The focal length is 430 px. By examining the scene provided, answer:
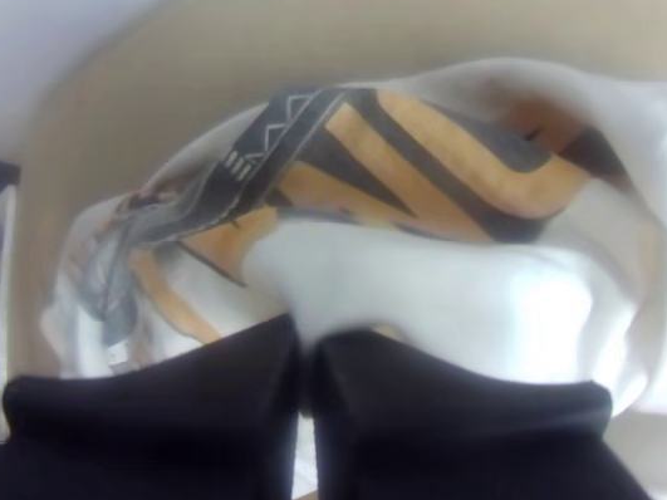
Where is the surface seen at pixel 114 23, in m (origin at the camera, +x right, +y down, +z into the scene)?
(-0.363, -0.372, 0.578)

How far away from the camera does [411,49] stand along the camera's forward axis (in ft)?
0.786

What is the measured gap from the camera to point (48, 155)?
0.555 metres

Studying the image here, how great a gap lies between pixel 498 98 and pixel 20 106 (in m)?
1.138

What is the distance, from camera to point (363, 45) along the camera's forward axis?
25.9 centimetres

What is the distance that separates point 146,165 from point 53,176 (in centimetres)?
27.5

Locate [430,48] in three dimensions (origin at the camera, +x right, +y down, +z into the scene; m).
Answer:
(0.059, -0.119, 0.233)

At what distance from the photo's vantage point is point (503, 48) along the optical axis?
0.680 ft

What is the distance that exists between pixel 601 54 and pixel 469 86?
78 millimetres

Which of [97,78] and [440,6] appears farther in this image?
[97,78]

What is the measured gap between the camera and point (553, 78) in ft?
0.553

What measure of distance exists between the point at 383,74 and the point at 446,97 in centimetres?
6.0

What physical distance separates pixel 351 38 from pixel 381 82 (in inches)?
1.89

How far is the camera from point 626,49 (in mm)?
169

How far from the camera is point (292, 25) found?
298 millimetres

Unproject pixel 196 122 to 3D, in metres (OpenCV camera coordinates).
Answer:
(-0.117, -0.108, 0.344)

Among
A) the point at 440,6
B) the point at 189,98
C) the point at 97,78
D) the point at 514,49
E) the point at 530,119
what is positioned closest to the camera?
the point at 530,119

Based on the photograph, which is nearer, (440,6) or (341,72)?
(440,6)

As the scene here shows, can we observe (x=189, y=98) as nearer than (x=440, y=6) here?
No

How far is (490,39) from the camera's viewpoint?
212mm

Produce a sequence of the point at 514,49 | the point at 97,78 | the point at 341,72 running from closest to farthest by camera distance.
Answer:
the point at 514,49
the point at 341,72
the point at 97,78

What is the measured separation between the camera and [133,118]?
0.409 metres

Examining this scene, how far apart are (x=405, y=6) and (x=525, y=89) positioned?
115mm
